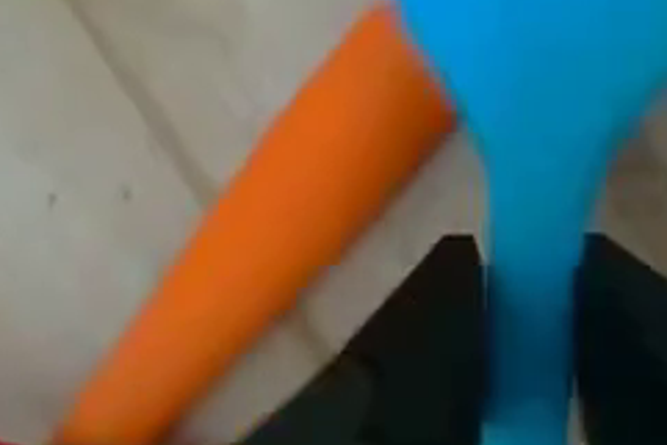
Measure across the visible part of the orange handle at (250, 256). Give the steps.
True span ≈ 1.6 cm
Opposite edges: (203, 217), (298, 297)
Span in pixels = sqrt((298 - 203)^2 + (297 - 217)^2) = 124 px
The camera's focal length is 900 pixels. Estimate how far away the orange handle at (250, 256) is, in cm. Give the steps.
Depth = focal length * true span / span in pixels = 900 * 1.6 / 124 = 11.6 cm
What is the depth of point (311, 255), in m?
0.11
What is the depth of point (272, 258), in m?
0.11
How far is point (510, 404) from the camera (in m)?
0.09
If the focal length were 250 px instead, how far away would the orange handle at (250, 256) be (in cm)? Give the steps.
Depth = focal length * true span / span in pixels = 250 * 1.6 / 124 = 3.2 cm
